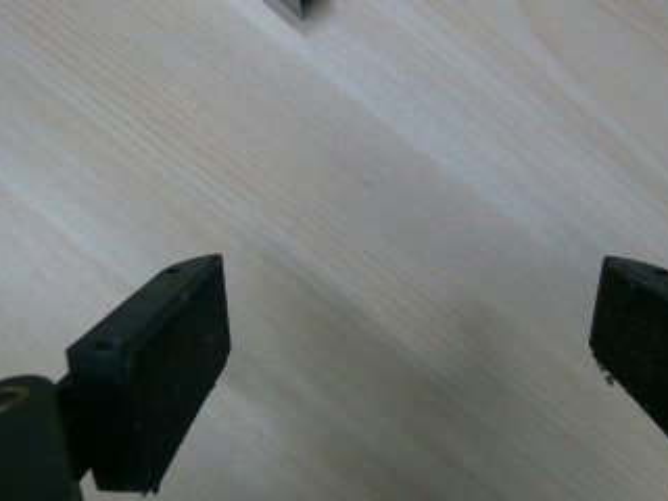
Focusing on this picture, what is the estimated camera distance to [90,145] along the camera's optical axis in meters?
0.133

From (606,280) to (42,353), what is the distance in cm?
13.9

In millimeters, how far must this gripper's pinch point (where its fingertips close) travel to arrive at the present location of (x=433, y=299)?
18

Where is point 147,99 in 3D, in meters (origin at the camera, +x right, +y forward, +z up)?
(-0.053, 0.134, 0.043)

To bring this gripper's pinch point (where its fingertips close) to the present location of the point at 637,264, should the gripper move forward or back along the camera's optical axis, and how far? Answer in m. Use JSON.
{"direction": "back", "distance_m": 0.027}

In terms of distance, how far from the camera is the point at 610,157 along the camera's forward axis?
0.418 feet

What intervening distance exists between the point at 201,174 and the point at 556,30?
4.51 inches

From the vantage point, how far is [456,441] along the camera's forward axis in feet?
0.393

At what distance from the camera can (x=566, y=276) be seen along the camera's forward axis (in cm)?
12.4

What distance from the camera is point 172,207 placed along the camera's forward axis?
0.130 m

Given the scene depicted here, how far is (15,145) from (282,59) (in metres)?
0.079

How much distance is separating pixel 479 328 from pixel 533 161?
0.168ft

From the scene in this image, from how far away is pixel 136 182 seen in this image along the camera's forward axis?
0.131 m

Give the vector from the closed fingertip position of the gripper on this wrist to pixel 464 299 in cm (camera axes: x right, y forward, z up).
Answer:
(1.8, 1.3, -0.7)

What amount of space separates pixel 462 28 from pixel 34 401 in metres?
0.137

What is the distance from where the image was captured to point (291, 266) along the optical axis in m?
0.127

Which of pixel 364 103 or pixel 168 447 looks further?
pixel 364 103

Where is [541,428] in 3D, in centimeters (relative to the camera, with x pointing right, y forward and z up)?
(5.7, 11.9, -4.9)

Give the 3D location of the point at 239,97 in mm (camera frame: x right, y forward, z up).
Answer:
(-27, 133, 44)

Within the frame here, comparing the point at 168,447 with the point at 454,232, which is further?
the point at 454,232

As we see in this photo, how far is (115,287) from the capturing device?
0.128m

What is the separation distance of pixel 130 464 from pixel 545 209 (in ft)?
0.380

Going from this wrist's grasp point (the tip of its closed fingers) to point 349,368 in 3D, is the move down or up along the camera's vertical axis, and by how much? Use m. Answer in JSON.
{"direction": "down", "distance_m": 0.026}

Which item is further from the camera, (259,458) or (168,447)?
(259,458)

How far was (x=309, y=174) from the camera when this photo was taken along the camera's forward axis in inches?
5.11
